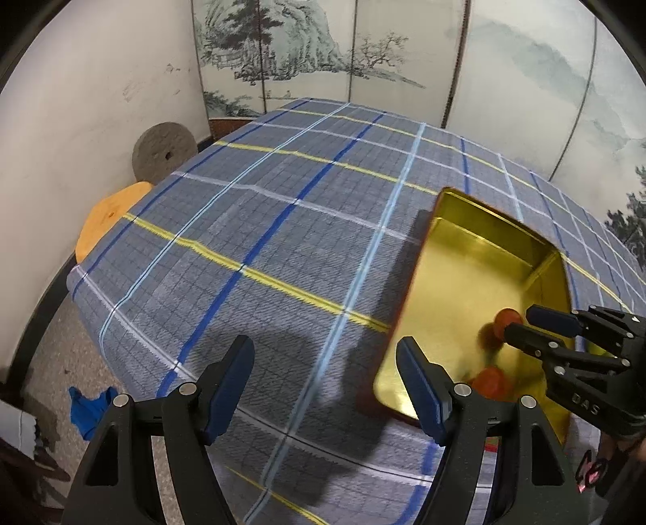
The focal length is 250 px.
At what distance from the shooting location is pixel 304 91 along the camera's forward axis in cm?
101.0

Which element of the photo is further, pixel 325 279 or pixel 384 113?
pixel 384 113

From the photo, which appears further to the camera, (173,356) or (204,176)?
(204,176)

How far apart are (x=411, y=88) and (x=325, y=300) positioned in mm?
957

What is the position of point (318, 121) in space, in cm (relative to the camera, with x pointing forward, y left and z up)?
(45.5, 1.1, 32.1)

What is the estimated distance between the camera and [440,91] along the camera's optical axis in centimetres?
64.6

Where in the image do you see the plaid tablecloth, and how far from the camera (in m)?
[263, 242], 0.246 m

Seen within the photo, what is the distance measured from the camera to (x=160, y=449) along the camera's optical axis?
4.86 inches

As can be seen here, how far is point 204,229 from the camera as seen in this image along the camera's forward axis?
0.255 metres

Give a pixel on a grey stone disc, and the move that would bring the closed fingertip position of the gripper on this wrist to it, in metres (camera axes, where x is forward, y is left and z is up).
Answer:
(163,151), offset (0.991, 0.957, 0.759)

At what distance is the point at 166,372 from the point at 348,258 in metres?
0.195

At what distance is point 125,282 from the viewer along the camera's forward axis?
20.9 cm

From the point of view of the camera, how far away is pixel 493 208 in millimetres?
225

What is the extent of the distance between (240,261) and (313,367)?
0.122 metres

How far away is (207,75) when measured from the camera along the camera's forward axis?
1055 mm

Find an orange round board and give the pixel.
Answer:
[107,218]

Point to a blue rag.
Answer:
(87, 408)

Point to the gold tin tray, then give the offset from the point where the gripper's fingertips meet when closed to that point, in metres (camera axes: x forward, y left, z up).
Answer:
[484, 258], offset (0.111, -0.185, 0.051)

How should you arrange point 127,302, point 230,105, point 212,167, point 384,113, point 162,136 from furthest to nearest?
point 230,105 > point 162,136 > point 384,113 > point 212,167 > point 127,302

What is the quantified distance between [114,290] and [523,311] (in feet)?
1.469

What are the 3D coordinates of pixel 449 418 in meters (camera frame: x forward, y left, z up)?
(0.063, -0.041, -0.047)

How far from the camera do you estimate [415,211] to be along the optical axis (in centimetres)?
28.4
